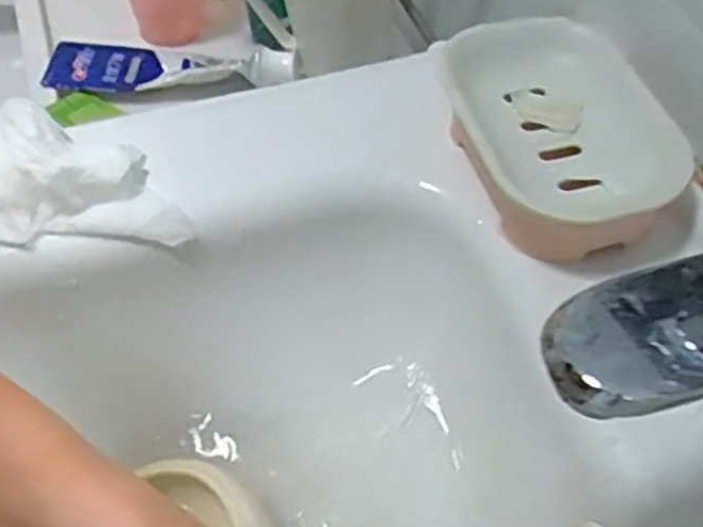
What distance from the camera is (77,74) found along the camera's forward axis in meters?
0.620

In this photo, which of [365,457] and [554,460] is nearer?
[554,460]

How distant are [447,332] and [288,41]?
0.995ft

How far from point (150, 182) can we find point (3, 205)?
0.074 m

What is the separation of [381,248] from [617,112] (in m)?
0.144

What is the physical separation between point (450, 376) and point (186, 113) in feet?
0.700

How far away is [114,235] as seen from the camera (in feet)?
1.316

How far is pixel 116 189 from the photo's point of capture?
0.401 meters

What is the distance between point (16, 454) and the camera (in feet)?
0.817

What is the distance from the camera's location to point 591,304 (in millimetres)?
202

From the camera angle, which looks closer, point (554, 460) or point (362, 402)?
point (554, 460)

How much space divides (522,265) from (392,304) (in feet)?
0.273

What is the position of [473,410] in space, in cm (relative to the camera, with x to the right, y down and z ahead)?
(6.7, 8.1, 42.3)

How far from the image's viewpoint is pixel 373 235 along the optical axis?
1.429ft

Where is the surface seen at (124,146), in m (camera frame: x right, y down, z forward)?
(-0.123, -0.063, 0.428)

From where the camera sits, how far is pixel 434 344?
1.440 feet

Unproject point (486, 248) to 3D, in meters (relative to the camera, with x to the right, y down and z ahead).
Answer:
(0.072, -0.008, 0.410)

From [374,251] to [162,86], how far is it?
0.869 feet

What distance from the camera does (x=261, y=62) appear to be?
610 millimetres

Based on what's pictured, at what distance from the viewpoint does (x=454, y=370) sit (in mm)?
432

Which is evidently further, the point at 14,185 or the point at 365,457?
the point at 365,457
